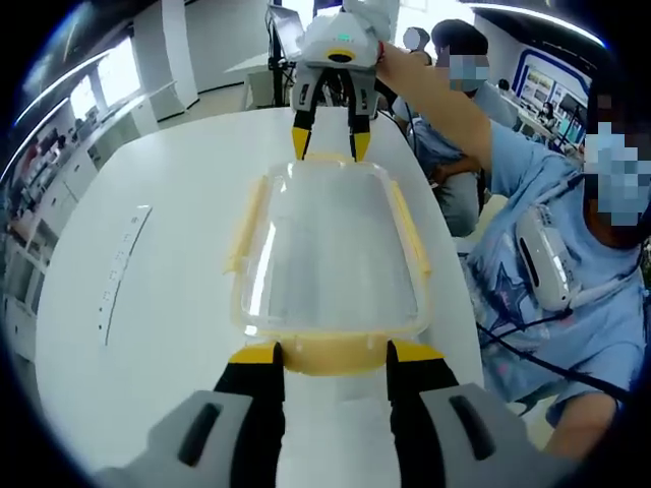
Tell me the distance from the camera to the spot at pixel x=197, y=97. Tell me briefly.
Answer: Roughly 2.89 meters.
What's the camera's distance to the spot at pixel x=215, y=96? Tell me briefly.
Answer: I'd say 2.96 meters.
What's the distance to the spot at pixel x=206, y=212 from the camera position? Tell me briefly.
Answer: The depth is 0.32 meters.
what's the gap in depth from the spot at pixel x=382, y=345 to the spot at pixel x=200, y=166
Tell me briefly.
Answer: That's about 0.29 meters.
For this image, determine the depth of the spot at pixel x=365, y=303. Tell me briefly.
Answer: Estimated at 0.19 meters.
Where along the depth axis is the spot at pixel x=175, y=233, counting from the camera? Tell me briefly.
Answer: That's 0.30 meters.
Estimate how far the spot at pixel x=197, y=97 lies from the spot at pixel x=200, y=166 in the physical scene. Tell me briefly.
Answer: approx 4.35 meters
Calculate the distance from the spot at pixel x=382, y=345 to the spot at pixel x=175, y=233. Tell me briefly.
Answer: Just about 0.36 meters.
